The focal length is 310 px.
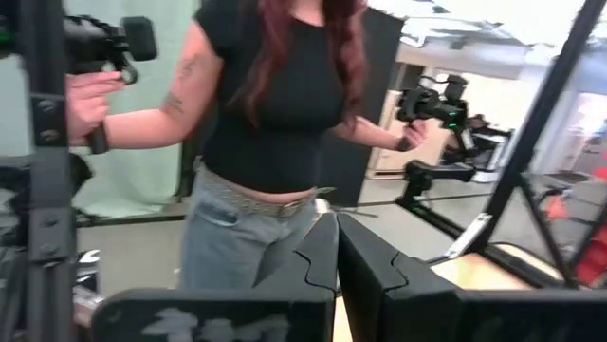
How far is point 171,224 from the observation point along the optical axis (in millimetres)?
2072

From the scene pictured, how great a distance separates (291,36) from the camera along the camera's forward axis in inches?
22.86

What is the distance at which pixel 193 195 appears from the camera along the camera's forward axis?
2.329 feet

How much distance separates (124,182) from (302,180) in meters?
1.774

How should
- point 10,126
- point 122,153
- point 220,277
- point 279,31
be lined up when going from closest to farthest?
point 279,31
point 220,277
point 10,126
point 122,153

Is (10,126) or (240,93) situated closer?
(240,93)

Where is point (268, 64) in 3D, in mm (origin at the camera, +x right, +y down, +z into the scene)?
(-67, -204, 573)

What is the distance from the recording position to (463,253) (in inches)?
30.85

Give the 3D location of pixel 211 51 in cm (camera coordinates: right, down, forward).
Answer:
(-17.4, -22.4, 56.5)

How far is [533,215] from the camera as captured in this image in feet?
2.277

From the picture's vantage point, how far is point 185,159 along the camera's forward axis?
2255 millimetres

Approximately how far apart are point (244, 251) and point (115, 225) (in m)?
1.638

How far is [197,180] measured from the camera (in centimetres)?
70.4

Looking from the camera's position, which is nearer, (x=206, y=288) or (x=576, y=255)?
(x=206, y=288)

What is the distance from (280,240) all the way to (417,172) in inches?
17.72

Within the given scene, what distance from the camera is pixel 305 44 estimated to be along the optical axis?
0.595m

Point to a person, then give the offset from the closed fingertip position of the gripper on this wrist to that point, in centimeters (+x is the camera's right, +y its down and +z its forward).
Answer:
(275,113), offset (-6.8, -13.6, 49.4)

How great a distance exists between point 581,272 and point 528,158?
2063mm
